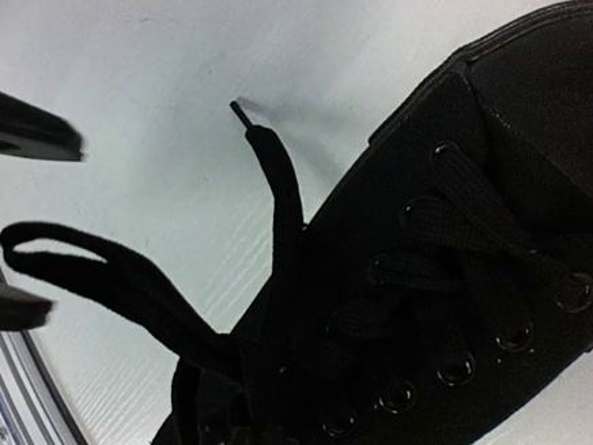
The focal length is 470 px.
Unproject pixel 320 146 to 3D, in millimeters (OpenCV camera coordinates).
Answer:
(9, -28, 172)

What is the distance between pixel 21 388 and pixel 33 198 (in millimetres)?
132

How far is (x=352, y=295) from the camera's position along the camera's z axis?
0.120m

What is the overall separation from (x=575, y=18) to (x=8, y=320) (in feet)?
0.496

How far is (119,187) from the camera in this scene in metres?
0.227

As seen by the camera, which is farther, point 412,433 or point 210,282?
point 210,282

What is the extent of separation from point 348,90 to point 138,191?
0.116 m

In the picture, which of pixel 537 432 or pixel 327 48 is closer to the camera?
pixel 537 432

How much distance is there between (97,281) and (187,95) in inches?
5.07

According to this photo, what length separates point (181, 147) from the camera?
0.674 feet

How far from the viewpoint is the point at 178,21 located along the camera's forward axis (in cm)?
20.7

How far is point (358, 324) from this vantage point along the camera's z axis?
11.0 cm

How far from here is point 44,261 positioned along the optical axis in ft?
0.302

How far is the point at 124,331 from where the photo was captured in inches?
8.95

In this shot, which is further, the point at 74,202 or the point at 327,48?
the point at 74,202

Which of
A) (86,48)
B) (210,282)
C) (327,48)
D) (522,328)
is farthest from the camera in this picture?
(86,48)

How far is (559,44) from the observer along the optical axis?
3.85 inches

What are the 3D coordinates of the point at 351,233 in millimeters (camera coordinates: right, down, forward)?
(15, 3, 128)

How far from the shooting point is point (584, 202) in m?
0.093

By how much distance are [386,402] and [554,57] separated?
0.094m

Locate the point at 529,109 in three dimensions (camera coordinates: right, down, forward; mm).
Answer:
(56, -26, 101)

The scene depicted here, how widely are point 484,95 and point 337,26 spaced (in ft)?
0.260

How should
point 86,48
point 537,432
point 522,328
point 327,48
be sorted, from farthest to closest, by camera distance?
1. point 86,48
2. point 327,48
3. point 537,432
4. point 522,328
